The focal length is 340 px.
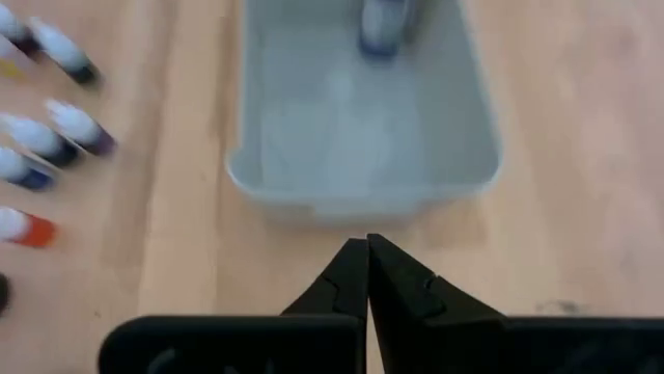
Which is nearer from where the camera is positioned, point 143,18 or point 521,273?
point 521,273

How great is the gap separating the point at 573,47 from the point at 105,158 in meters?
0.41

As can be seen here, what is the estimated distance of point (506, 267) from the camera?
232 millimetres

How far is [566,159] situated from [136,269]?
1.065 ft

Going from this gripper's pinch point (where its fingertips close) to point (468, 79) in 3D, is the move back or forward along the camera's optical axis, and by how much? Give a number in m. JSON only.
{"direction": "forward", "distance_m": 0.088}

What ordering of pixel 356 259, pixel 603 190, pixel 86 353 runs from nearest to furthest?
pixel 356 259 < pixel 86 353 < pixel 603 190

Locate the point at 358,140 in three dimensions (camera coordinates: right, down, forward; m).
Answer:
(0.019, -0.037, 0.258)

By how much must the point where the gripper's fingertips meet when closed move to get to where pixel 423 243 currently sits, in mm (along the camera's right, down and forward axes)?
(52, 19, 124)

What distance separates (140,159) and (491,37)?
0.31 m

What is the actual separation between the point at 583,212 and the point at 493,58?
0.15 m

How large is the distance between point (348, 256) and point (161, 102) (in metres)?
0.23

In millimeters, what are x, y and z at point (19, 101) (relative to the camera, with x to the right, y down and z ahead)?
(-235, -65, 250)

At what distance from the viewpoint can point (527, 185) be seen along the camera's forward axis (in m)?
0.26

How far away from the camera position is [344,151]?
254 millimetres

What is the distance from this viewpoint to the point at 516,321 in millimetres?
36

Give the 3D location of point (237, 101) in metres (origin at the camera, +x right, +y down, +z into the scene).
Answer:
(-0.076, -0.069, 0.264)

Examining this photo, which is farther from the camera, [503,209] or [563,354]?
[503,209]

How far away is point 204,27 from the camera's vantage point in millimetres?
287

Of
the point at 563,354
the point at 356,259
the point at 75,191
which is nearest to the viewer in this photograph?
the point at 563,354

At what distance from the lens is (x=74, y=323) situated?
20.0 centimetres

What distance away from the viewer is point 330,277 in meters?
0.07

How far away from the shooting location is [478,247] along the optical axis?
0.773 ft

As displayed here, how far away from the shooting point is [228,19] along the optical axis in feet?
0.96

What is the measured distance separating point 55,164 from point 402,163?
0.24m

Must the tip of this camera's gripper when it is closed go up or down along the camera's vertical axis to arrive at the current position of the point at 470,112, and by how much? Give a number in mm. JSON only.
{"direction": "up", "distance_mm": 63}

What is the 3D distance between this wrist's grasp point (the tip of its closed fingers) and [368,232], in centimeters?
12.6

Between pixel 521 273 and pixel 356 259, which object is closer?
pixel 356 259
